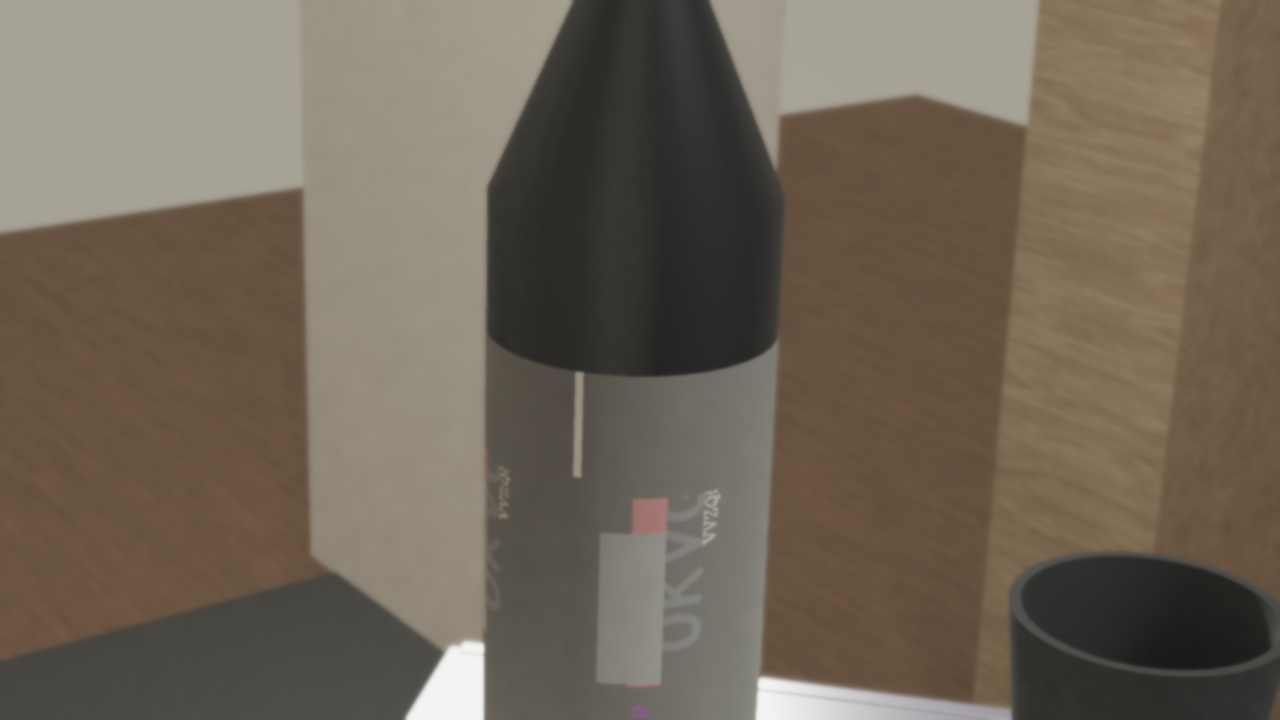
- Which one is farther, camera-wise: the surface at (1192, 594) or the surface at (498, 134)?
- the surface at (498, 134)
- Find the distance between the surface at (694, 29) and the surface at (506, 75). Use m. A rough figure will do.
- ~2.3 metres
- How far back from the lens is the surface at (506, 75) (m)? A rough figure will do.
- ~2.8 metres
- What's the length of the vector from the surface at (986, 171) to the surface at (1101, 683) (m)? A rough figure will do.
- ~5.6 metres
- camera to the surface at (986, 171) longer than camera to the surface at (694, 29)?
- yes
